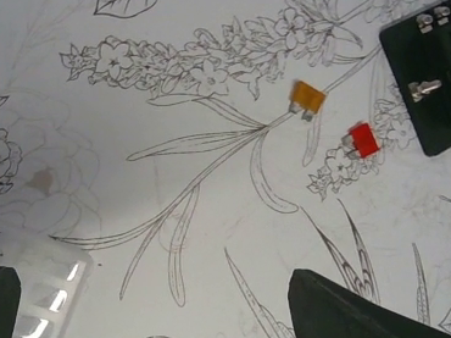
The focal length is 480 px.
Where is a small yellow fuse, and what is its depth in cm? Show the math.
Pixel: (307, 99)
Edge pixels: (292, 94), (319, 109)
Apparent size = sqrt((319 - 292)^2 + (109 - 94)^2) = 31 px
Actual size ≈ 1.9 cm
Depth = focal length * actual size / apparent size = 480 * 1.9 / 31 = 29.4 cm
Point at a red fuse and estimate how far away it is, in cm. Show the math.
Pixel: (358, 142)
Edge pixels: (345, 149), (373, 134)
Apparent size = sqrt((373 - 345)^2 + (149 - 134)^2) = 32 px
Actual size ≈ 1.9 cm
Depth = focal length * actual size / apparent size = 480 * 1.9 / 32 = 28.5 cm
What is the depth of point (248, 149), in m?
0.269
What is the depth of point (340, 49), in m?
0.286
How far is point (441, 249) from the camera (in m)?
0.308
